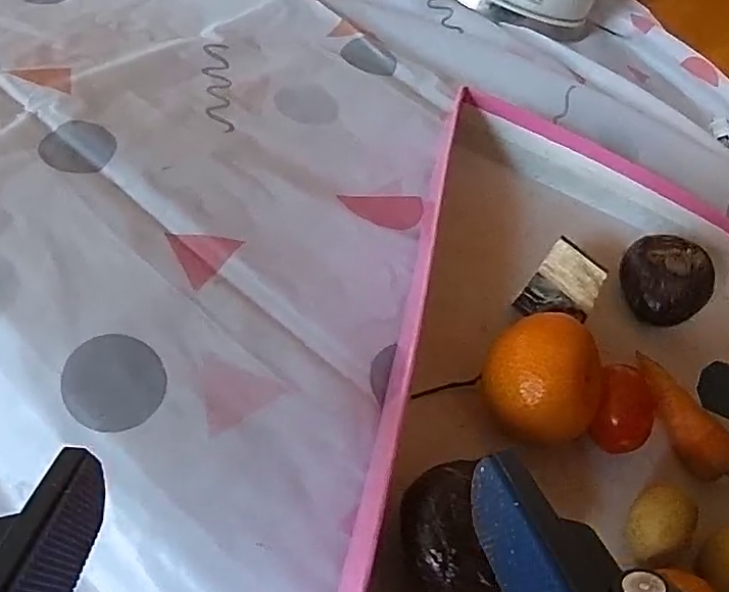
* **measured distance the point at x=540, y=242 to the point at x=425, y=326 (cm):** 8.1
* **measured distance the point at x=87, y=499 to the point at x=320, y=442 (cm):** 8.4
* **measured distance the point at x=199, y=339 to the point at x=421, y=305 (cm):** 6.5
